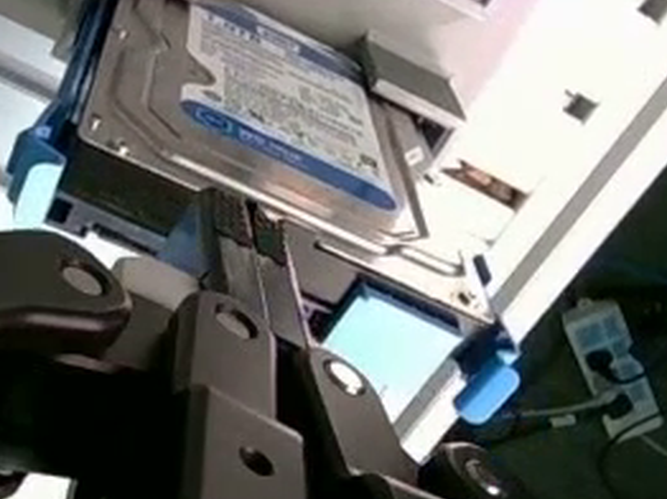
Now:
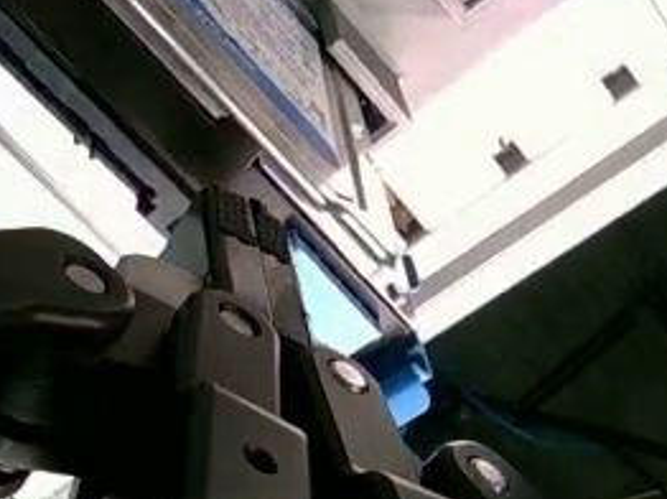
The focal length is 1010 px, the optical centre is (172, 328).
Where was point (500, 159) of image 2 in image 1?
[571, 110]
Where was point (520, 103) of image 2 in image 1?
[569, 58]
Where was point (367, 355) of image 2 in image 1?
[457, 357]
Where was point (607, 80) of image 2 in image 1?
[642, 8]
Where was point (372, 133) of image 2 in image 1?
[433, 146]
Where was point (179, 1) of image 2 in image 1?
[223, 135]
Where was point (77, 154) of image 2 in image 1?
hidden
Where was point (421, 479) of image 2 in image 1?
on the gripper
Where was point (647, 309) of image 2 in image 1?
out of view
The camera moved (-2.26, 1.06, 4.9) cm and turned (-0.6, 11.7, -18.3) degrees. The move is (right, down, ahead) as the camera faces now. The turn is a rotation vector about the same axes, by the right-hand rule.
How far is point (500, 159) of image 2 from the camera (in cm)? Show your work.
In image 1: (571, 110)
Lens distortion: small
With the camera's turn undone = (571, 110) rotated by (0.6, -11.7, 18.3) degrees = (397, 210)
Shift in x = 397 − 500 = -103 px
Pixels from centre = 397 − 172 = 225 px
Depth = (focal length × move right − pixels from centre × move ahead) / shift = (1010 × (-2.26) − 225 × 4.9) / (-103) = (-2282.6 − 1102.5) / (-103) = -3385.1 / (-103) = 32.9 cm
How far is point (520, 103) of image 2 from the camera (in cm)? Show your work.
In image 1: (569, 58)
Lens distortion: small
With the camera's turn undone = (569, 58) rotated by (0.6, -11.7, 18.3) degrees = (410, 163)
Shift in x = 410 − 520 = -110 px
Pixels from centre = 410 − 172 = 238 px
Depth = (focal length × move right − pixels from centre × move ahead) / shift = (1010 × (-2.26) − 238 × 4.9) / (-110) = (-2282.6 − 1166.2) / (-110) = -3448.8 / (-110) = 31.4 cm
